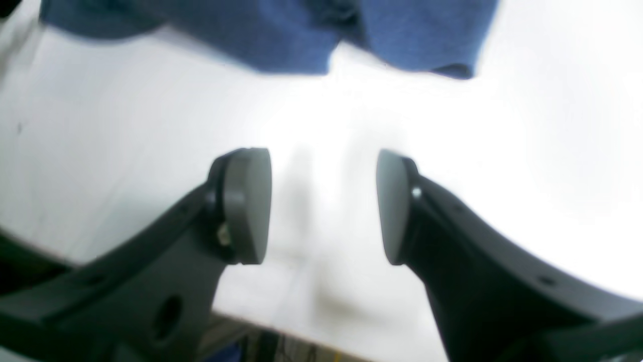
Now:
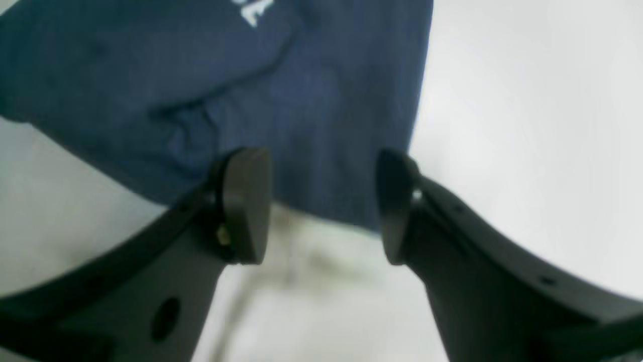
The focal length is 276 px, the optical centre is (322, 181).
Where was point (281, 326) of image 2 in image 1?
[362, 180]
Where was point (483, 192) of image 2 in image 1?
[587, 38]
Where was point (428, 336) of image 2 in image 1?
[526, 186]
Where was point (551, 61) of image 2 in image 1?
out of view
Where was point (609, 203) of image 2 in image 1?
out of view
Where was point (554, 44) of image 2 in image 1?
out of view
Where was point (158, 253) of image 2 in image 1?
on the gripper
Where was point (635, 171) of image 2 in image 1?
out of view
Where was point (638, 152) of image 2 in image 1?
out of view
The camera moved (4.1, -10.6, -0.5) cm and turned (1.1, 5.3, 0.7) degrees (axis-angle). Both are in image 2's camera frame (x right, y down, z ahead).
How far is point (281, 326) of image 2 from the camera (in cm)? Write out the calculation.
Match in image 1: (362, 180)
Lens distortion: small
Without the rotation = (362, 180) rotated by (-1.1, -5.3, -0.7) degrees = (336, 185)
Disparity in y = 185 - 326 = -141 px
Pixels from centre = 185 - 181 = 4 px
Depth = (focal length * move down - pixels from centre * move ahead) / disparity = (276 * (-10.6) - 4 * (-0.5)) / (-141) = (-2925.6 - (-2)) / (-141) = -2923.6 / (-141) = 20.7 cm
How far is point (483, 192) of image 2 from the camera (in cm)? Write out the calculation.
Match in image 1: (587, 38)
Lens distortion: small
Without the rotation = (587, 38) rotated by (-1.1, -5.3, -0.7) degrees = (538, 53)
Disparity in y = 53 - 192 = -139 px
Pixels from centre = 53 - 181 = -128 px
Depth = (focal length * move down - pixels from centre * move ahead) / disparity = (276 * (-10.6) - (-128) * (-0.5)) / (-139) = (-2925.6 - 64) / (-139) = -2989.6 / (-139) = 21.5 cm
